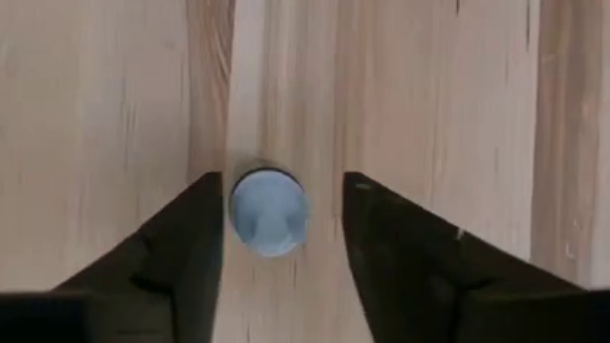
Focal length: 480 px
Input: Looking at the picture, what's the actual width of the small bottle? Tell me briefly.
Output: It's about 1.7 centimetres across.
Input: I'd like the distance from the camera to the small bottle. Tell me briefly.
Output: It's 9.9 centimetres away.
